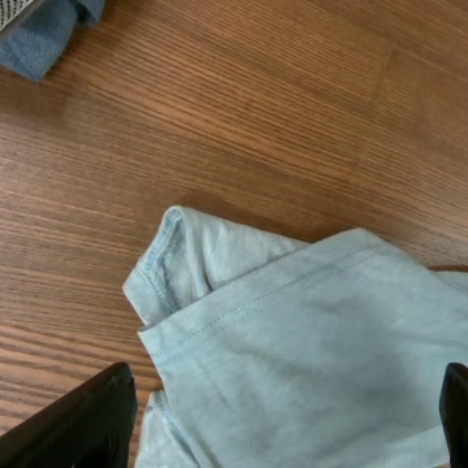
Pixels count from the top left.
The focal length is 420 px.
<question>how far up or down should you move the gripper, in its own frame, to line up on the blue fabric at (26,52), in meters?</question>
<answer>Go 0.063 meters up.</answer>
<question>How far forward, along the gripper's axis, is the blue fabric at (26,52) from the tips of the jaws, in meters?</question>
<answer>I'd say 0.131 meters.</answer>
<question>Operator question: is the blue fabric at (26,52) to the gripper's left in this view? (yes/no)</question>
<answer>yes</answer>
